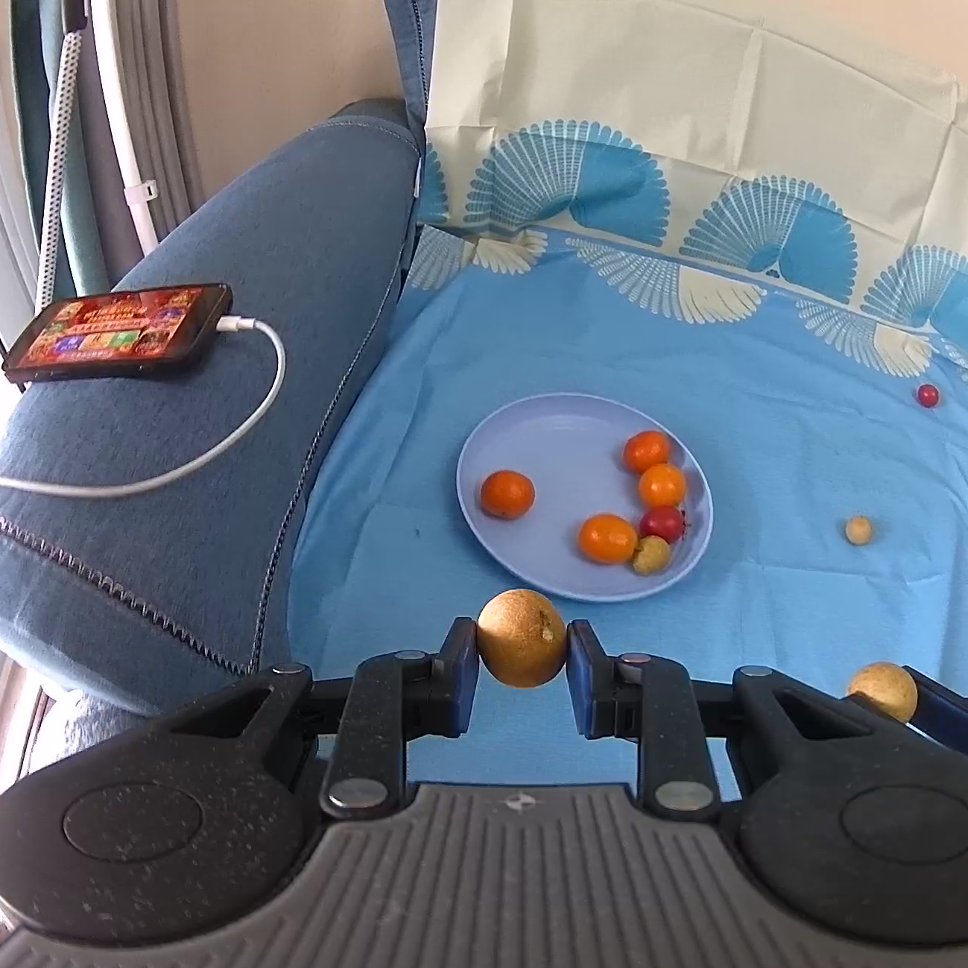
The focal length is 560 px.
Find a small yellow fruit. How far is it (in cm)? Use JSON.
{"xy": [522, 630], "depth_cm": 13.5}
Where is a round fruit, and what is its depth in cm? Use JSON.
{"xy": [608, 539], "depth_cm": 37.2}
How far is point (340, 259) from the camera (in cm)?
40.9
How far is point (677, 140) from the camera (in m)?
0.549
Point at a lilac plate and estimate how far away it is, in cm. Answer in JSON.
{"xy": [559, 439], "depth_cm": 44.8}
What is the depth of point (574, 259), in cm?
62.3
